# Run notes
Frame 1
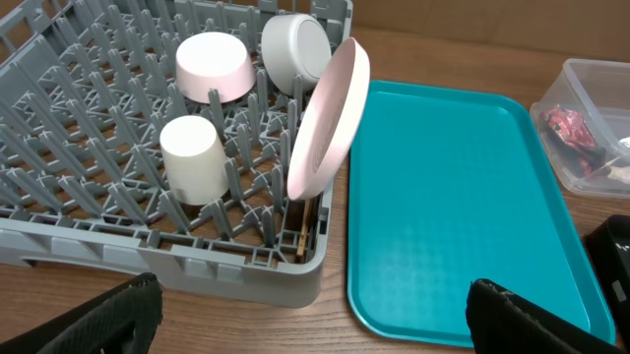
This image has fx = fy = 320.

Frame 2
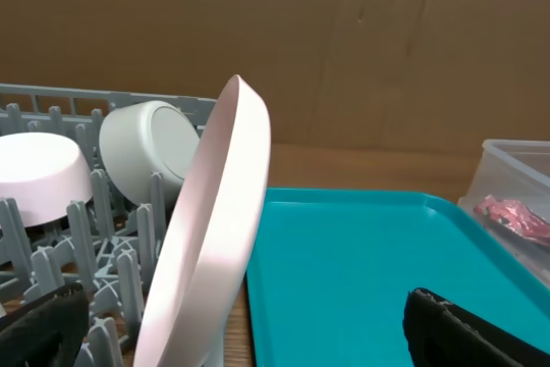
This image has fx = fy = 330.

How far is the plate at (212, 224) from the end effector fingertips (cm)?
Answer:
3.2
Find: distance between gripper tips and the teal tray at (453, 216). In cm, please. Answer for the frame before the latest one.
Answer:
38.8
